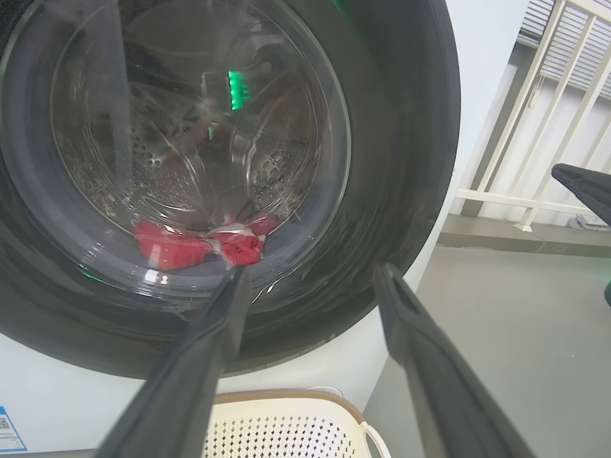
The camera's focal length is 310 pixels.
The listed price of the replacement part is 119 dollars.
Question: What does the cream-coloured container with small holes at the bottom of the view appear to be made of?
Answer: It appears to be made of plastic.

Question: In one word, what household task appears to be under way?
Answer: Laundry

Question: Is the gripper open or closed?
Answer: It is open.

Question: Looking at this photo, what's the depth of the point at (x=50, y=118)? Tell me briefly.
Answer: 28.8cm.

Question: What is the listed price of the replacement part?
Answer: 119 dollars

